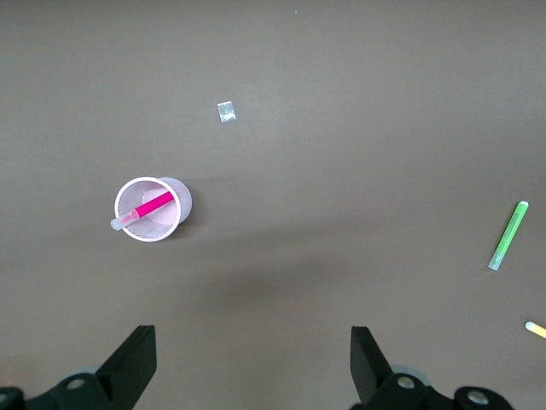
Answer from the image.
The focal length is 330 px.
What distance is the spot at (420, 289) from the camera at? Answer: Approximately 0.600 metres.
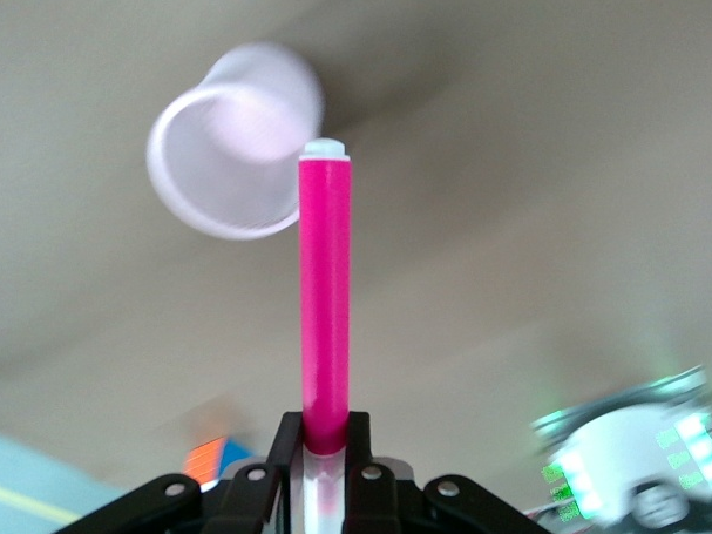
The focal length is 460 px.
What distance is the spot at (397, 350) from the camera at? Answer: Approximately 0.504 metres.
